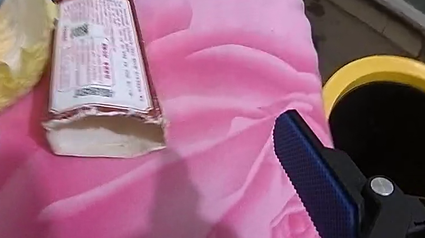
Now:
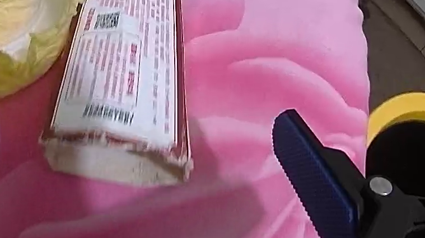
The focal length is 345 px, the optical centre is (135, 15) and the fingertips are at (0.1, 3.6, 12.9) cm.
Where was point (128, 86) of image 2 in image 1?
[105, 72]
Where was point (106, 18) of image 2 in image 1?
[78, 29]
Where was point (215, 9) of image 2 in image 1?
[167, 16]
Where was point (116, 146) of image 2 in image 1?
[104, 116]
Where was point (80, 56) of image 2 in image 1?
[63, 58]
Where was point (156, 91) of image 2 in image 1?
[128, 74]
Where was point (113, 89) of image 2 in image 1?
[94, 76]
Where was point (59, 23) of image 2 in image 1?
[42, 37]
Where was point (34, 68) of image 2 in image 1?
[28, 78]
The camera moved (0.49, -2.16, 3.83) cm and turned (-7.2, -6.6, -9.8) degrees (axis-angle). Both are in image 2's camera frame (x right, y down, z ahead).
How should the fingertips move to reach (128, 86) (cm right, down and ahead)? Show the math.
In image 1: (105, 72)
Lens distortion: small
Without the rotation = (105, 72) rotated by (7.2, 6.6, 9.8) degrees = (139, 26)
Disparity in y = 26 - 86 = -60 px
Pixels from centre = 26 - 15 = 11 px
Depth = (focal length * move down - pixels from centre * move ahead) / disparity = (345 * (-2.16) - 11 * 3.83) / (-60) = (-745.2 - 42.13) / (-60) = -787.33 / (-60) = 13.1 cm
Right of the camera = (x - centre x) * depth / focal length = (128 - 135) * 13.1 / 345 = -0.3 cm
Down from the camera = (y - centre y) * depth / focal length = (86 - 15) * 13.1 / 345 = 2.7 cm
From the fingertips = (right, down, depth) - fingertips = (-0.3, 2.7, 13.1) - (0.1, 3.6, 12.9) = (-0.4, -0.9, 0.2) cm
Would closing now pinch that exact spot? yes
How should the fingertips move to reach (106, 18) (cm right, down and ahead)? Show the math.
In image 1: (78, 29)
Lens distortion: small
Without the rotation = (78, 29) rotated by (7.2, 6.6, 9.8) degrees = (120, -21)
Disparity in y = -21 - 18 = -39 px
Pixels from centre = -21 - 15 = -36 px
Depth = (focal length * move down - pixels from centre * move ahead) / disparity = (345 * (-2.16) - (-36) * 3.83) / (-39) = (-745.2 - (-137.88)) / (-39) = -607.32 / (-39) = 15.6 cm
Right of the camera = (x - centre x) * depth / focal length = (106 - 135) * 15.6 / 345 = -1.3 cm
Down from the camera = (y - centre y) * depth / focal length = (18 - 15) * 15.6 / 345 = 0.1 cm
From the fingertips = (right, down, depth) - fingertips = (-1.3, 0.1, 15.6) - (0.1, 3.6, 12.9) = (-1.4, -3.5, 2.7) cm
Would closing now pinch that exact spot? no
